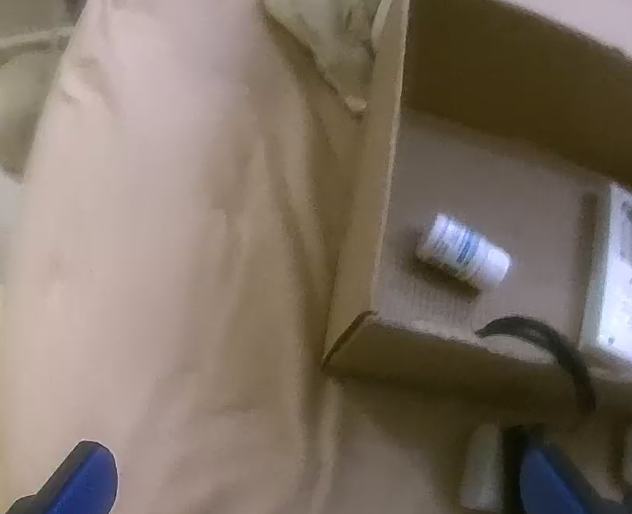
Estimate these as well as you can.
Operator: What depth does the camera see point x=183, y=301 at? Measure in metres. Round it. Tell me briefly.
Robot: The depth of point x=183, y=301 is 0.24 meters.
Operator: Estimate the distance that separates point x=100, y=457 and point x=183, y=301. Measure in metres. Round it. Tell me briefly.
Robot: distance from point x=100, y=457 to point x=183, y=301 is roughly 0.14 meters
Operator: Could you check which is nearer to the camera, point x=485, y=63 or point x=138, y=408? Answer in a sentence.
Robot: In this photo, of point x=485, y=63 and point x=138, y=408, the one closer to the camera is point x=138, y=408.
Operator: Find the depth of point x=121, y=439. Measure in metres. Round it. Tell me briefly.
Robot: In camera coordinates, point x=121, y=439 has a depth of 0.20 meters.
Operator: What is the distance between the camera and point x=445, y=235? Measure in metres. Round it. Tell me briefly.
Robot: Point x=445, y=235 is at a depth of 0.24 meters.
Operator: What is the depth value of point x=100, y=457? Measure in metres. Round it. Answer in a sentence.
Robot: In this image, the depth of point x=100, y=457 is roughly 0.10 meters.
